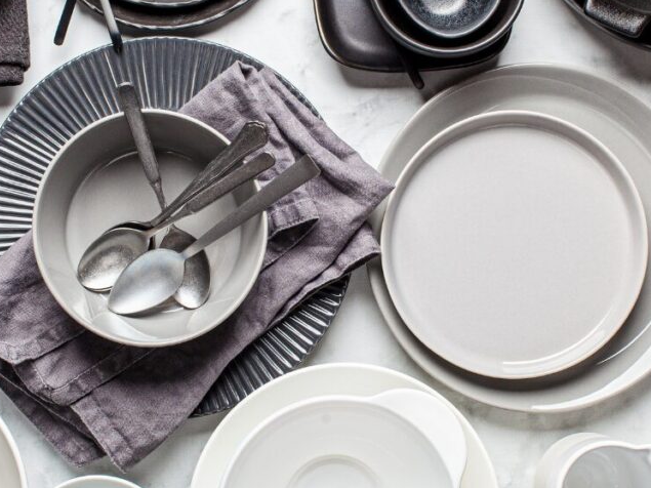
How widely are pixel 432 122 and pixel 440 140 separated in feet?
0.09

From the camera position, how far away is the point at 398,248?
33.5 inches

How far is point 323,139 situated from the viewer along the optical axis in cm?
82

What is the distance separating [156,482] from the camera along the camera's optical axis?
857 mm

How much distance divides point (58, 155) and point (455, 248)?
0.37 meters

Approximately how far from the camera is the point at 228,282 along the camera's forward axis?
31.4 inches

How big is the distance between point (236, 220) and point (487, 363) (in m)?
0.28

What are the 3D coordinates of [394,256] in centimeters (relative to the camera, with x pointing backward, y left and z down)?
(-85, -6, 1)

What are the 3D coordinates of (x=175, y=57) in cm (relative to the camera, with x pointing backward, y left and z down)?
(-82, 14, -17)

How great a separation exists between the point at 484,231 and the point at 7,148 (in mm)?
449

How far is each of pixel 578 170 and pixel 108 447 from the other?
0.50 metres

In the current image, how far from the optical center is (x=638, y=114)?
869mm

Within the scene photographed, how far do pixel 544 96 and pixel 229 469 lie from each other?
1.50ft

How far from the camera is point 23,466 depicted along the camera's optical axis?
75 centimetres

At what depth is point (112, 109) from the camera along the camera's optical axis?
0.82 meters

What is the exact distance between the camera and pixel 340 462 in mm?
808

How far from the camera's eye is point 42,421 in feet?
2.65

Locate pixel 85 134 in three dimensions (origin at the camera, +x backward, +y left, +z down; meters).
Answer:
(-0.76, 0.20, -0.09)
